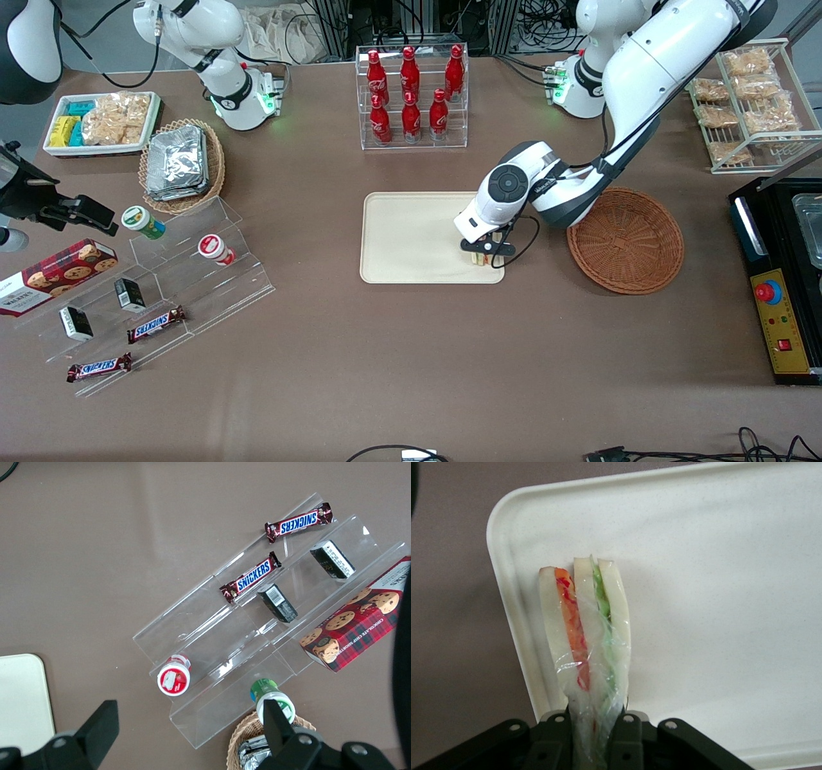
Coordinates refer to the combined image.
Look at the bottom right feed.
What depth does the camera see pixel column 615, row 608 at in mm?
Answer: 153 mm
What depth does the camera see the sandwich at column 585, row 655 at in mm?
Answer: 134 mm
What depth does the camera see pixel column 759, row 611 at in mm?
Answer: 197 mm
